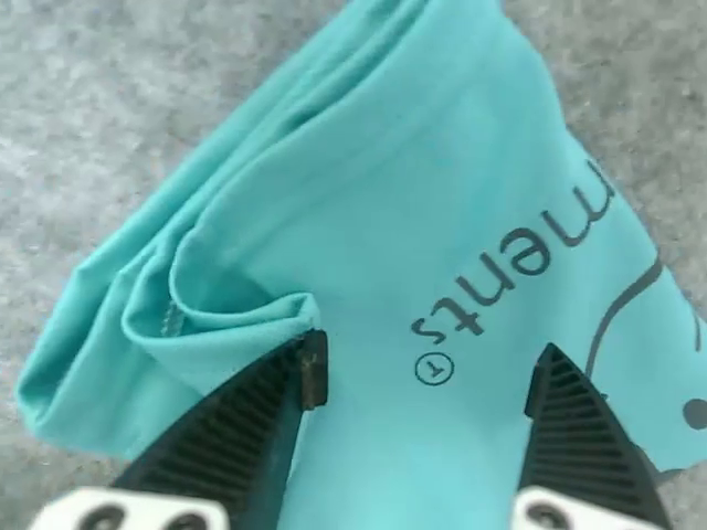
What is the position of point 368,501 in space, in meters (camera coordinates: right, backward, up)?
(0.001, -0.152, -0.072)

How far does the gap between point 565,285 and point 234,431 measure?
0.309 ft

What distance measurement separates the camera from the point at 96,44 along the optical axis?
12.9 centimetres

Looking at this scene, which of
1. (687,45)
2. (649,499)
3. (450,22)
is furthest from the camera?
(687,45)

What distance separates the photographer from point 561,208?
0.430 feet

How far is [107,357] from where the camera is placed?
128mm

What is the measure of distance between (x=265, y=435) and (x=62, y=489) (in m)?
0.12

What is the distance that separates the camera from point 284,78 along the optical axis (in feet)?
0.41

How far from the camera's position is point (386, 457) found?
0.15 m

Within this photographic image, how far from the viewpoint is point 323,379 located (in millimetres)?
120

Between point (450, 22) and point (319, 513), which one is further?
point (319, 513)

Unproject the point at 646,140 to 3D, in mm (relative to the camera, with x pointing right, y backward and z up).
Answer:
(82, -145, 36)

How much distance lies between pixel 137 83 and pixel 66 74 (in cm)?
1.8

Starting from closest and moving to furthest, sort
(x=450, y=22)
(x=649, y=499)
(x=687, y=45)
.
(x=649, y=499) < (x=450, y=22) < (x=687, y=45)

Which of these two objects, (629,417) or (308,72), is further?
(629,417)

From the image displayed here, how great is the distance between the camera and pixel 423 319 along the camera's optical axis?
139mm

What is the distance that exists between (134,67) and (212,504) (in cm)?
11.0

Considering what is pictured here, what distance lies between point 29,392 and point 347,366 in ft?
0.28

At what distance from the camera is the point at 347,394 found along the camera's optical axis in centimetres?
14.4

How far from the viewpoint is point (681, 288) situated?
15.7cm

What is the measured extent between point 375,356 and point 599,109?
95 mm

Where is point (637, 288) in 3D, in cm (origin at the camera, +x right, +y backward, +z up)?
(7.7, -14.0, -0.6)
